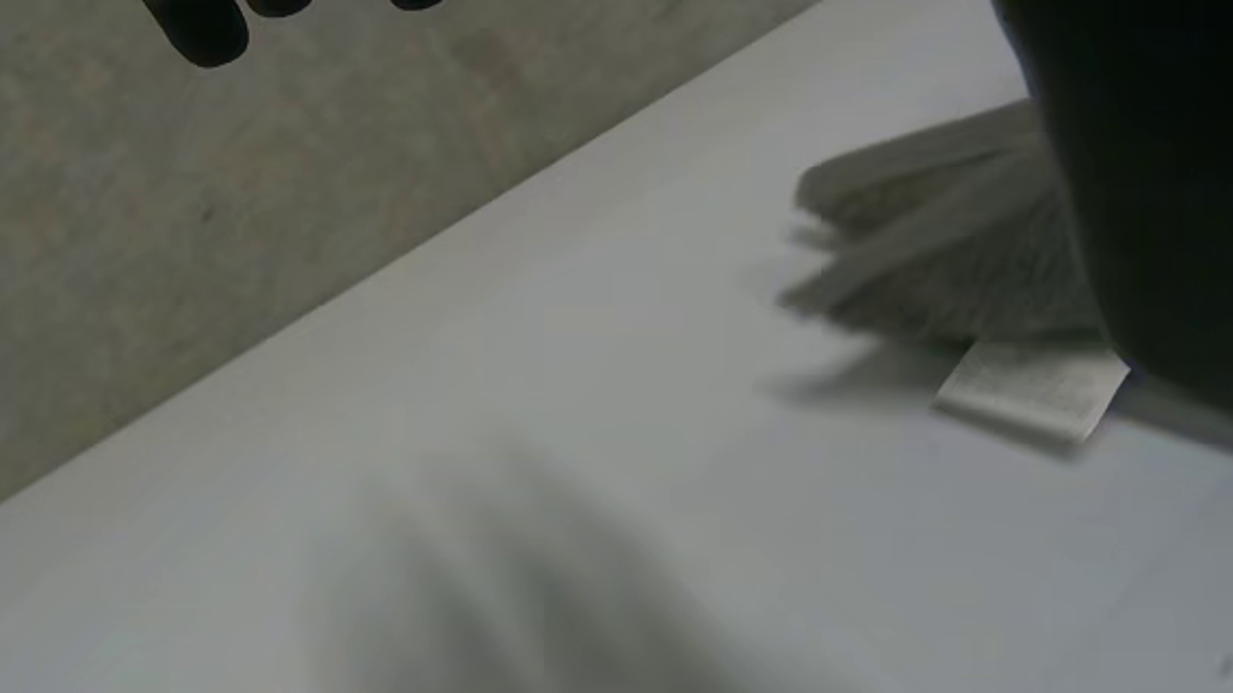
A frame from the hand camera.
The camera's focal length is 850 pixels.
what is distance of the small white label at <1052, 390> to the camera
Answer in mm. 236 millimeters.
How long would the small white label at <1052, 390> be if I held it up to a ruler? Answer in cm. 4 centimeters.
